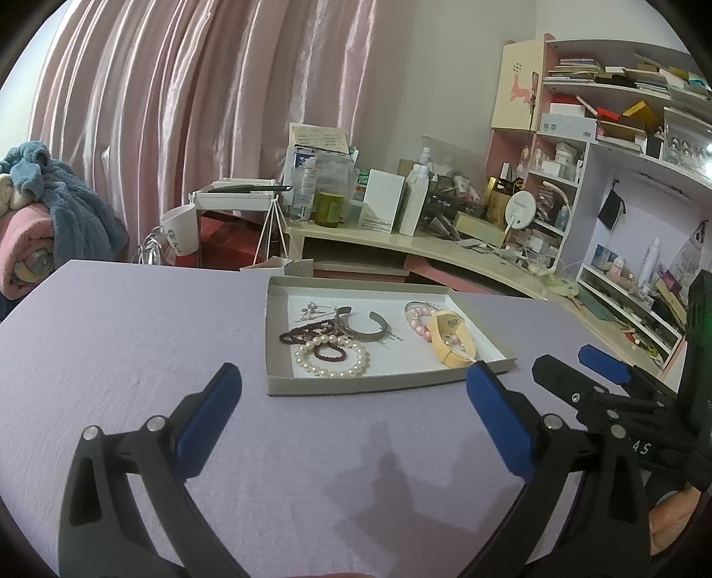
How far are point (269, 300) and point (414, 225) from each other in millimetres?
646

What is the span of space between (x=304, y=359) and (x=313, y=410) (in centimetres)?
6.6

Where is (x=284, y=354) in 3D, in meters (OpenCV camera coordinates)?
(-0.075, 0.067, 0.277)

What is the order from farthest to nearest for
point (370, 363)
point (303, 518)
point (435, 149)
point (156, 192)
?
point (435, 149), point (156, 192), point (370, 363), point (303, 518)

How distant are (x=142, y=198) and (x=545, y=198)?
1645 mm

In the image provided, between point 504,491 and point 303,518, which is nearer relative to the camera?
point 303,518

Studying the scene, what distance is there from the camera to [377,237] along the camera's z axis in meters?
0.79

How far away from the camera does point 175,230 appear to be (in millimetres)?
519

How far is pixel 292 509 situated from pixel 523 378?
319 mm

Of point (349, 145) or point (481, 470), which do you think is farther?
point (349, 145)

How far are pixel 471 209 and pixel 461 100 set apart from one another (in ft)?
1.78

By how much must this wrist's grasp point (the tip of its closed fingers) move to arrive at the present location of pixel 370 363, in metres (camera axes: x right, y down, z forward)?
(0.017, 0.045, 0.160)

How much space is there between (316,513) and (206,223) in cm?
78.7

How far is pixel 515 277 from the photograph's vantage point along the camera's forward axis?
76.7 cm

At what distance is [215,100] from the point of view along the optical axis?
0.73 m

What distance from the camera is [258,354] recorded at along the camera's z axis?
0.884ft

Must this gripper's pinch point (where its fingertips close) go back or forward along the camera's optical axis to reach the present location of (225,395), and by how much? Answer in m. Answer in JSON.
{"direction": "back", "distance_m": 0.041}

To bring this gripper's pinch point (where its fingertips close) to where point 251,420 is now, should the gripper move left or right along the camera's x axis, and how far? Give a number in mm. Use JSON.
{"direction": "left", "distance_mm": 86}

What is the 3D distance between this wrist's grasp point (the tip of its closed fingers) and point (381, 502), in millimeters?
123

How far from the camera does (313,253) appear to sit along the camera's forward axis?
778 millimetres

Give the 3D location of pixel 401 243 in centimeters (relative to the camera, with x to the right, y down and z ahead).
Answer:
(13.7, -14.0, 79.9)

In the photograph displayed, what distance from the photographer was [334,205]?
29.18 inches

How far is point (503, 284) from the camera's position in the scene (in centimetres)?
81.0

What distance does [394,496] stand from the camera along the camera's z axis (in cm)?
15.9

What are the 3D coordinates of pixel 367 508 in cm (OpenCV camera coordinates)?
(0.9, 15.4, 14.8)

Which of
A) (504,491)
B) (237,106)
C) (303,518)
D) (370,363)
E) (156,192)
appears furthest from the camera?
(156,192)

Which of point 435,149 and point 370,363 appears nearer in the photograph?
point 370,363
